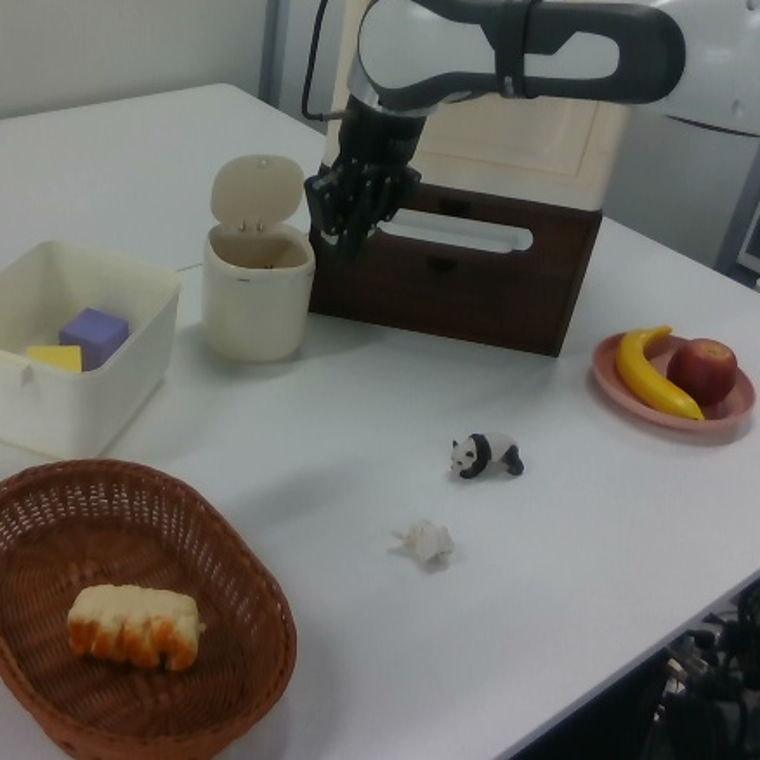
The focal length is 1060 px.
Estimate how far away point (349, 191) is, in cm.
100.7
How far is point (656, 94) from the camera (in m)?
0.672
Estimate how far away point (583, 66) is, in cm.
68.9
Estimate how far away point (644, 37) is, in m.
0.660
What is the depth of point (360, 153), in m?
0.972
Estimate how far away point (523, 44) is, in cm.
71.3
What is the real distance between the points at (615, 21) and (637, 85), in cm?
4.3
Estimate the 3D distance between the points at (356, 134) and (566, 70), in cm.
29.1
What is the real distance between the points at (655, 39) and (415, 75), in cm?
17.7
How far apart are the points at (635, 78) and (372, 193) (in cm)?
37.9
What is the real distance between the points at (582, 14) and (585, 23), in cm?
0.7
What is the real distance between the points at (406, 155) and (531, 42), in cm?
27.3
